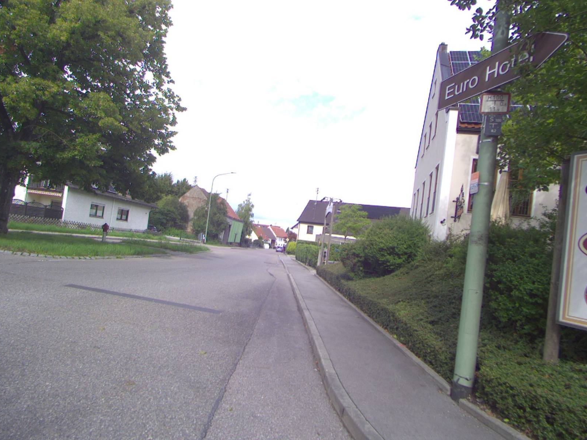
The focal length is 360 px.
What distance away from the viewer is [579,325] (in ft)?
9.85

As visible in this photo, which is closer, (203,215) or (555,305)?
(555,305)

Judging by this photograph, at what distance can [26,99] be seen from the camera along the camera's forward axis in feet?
31.3

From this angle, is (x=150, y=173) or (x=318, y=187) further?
(x=318, y=187)

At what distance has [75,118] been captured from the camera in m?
11.6

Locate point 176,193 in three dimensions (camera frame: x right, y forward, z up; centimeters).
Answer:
(-2244, 6806, 479)

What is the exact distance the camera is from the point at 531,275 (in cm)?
357

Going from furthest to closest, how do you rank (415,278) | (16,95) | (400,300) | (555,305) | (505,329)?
(16,95), (415,278), (400,300), (505,329), (555,305)

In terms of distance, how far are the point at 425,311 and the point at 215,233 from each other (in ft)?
155

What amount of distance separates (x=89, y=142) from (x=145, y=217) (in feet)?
109

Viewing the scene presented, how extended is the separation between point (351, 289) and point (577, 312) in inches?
229

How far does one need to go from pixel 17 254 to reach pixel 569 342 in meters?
11.7

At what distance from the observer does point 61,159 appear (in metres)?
10.8

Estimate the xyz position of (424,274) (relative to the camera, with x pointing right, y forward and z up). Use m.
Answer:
(2.48, 7.02, -1.01)

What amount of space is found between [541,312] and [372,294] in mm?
3847

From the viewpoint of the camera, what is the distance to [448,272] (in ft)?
21.1

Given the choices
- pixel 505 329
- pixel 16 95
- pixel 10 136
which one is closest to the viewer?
pixel 505 329

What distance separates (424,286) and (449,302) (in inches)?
47.7

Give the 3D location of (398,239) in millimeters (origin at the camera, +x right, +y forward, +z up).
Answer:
(2339, 8201, -432)

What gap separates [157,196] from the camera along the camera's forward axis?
58.1ft

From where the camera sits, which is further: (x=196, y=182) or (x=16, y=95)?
(x=196, y=182)

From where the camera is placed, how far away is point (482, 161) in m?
3.69

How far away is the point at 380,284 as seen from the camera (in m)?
7.89
